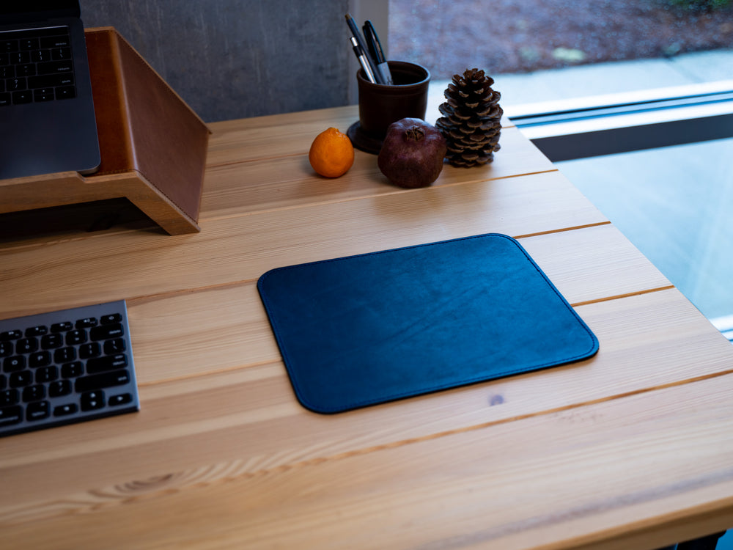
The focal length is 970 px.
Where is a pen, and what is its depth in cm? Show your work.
Location: (364, 49)
Edge pixels: (347, 13), (380, 83)
Apparent size = sqrt((380 - 347)^2 + (83 - 13)^2) = 77 px
Real size ≈ 7.7 cm
Depth = focal length * real size / apparent size = 970 * 7.7 / 77 = 97.0 cm
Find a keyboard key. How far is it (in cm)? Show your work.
Location: (101, 380)
Edge pixels: (74, 386), (129, 375)
Apparent size = sqrt((129 - 74)^2 + (386 - 375)^2) = 56 px
Real size ≈ 4.2 cm
Depth = focal length * real size / apparent size = 970 * 4.2 / 56 = 72.8 cm
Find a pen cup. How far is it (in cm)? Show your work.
Location: (388, 103)
Edge pixels: (352, 143), (422, 66)
Apparent size = sqrt((422 - 352)^2 + (143 - 66)^2) = 104 px
Real size ≈ 10.4 cm
Depth = focal length * real size / apparent size = 970 * 10.4 / 104 = 97.0 cm
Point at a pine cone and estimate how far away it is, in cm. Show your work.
Location: (470, 119)
Edge pixels: (469, 166), (472, 69)
Apparent size = sqrt((472 - 469)^2 + (166 - 69)^2) = 97 px
Real size ≈ 9.4 cm
Depth = focal length * real size / apparent size = 970 * 9.4 / 97 = 94.0 cm
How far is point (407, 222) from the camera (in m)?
0.886
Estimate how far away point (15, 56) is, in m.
0.851
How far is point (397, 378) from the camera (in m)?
0.728
